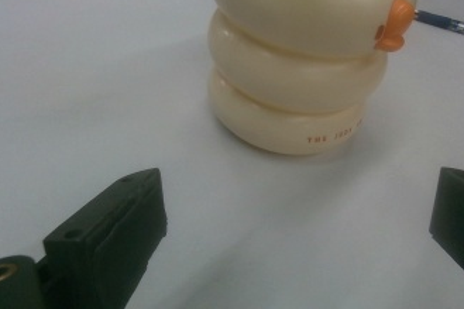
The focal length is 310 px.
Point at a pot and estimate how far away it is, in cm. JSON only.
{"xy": [294, 85], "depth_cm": 14.5}
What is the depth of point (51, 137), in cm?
17.1
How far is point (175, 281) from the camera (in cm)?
13.2
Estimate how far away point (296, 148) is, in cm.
17.4
